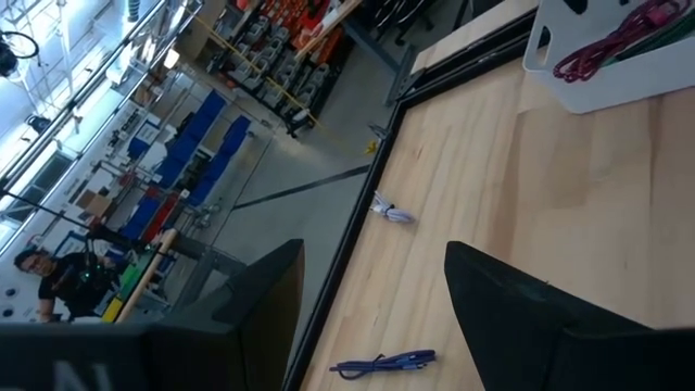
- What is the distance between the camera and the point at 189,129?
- 486.5 cm
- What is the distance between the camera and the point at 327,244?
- 245.8 cm
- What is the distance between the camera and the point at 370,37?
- 279.2 cm
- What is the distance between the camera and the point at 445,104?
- 60.4 cm
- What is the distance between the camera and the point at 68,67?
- 423.0 cm
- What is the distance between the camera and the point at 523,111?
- 45.1 cm
